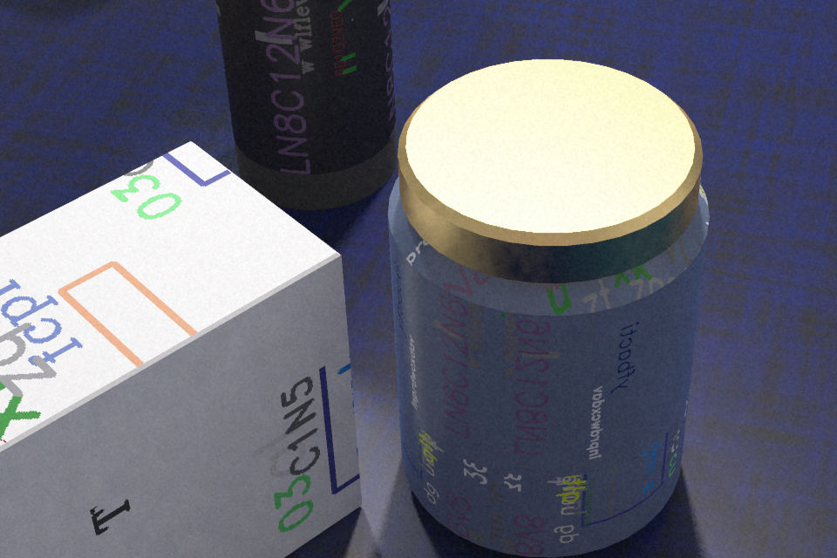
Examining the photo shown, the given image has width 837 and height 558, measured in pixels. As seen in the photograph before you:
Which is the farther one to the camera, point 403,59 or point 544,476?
point 403,59

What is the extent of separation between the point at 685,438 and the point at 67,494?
18.2cm

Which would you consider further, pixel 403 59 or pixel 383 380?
pixel 403 59

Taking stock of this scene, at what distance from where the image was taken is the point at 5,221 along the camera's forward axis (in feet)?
1.766

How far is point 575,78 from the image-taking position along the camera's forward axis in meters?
0.395

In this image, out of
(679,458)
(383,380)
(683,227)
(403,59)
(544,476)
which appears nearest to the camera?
(683,227)

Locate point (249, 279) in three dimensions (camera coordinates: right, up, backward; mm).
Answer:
(-39, 0, -374)

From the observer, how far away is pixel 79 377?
0.351m

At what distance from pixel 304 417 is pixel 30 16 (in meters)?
0.296

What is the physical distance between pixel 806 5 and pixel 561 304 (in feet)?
1.004

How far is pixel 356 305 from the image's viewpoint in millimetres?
502

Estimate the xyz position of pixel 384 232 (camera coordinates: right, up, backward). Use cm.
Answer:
(-1.1, 1.5, -52.8)

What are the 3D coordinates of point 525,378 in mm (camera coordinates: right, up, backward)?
(25, -23, -376)

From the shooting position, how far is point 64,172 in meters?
0.557

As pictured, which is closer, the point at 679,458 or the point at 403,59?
the point at 679,458

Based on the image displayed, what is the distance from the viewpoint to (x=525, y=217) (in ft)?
1.168

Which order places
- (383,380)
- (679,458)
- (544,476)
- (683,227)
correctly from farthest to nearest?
(383,380)
(679,458)
(544,476)
(683,227)

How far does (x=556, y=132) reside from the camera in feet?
1.244

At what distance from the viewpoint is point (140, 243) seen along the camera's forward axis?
0.385 metres

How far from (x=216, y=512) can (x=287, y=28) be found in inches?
6.41

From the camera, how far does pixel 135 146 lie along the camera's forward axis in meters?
0.567

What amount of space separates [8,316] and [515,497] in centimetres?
13.2

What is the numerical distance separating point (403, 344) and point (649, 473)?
0.072m
